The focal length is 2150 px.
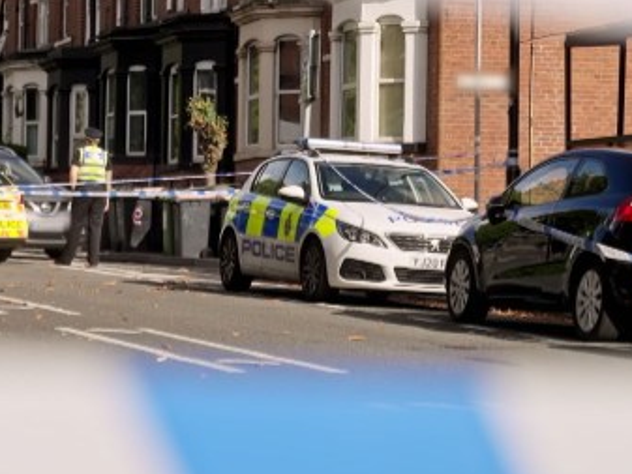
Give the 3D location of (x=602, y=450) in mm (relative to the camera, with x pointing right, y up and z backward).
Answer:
(705, -528, -5397)

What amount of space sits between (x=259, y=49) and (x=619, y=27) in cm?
1473

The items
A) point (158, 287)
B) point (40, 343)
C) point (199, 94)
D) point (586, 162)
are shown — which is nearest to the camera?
point (40, 343)

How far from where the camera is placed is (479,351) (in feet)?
48.1

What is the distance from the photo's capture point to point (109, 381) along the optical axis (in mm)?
6430

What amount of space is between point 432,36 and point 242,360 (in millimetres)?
23121

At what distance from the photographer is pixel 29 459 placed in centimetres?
498

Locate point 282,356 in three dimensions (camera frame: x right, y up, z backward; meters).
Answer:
(-0.21, -0.74, -13.33)

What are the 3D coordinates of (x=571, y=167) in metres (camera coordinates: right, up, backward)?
(1.99, 0.55, -17.12)

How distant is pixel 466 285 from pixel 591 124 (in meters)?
17.2

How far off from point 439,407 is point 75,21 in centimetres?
4946

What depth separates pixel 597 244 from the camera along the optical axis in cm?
1616

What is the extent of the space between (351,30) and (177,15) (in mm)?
8937

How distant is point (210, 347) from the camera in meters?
14.0

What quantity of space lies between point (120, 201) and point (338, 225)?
20509 millimetres

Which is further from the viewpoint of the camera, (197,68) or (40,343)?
(197,68)

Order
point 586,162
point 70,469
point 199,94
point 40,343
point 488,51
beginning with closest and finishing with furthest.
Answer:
point 70,469, point 40,343, point 586,162, point 488,51, point 199,94

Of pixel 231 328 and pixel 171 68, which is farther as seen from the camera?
pixel 171 68

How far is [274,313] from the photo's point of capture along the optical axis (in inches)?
725

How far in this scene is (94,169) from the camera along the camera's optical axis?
27.3 m

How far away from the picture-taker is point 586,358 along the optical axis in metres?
14.4

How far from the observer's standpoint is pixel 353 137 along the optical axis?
36617mm

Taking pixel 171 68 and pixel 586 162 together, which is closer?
pixel 586 162
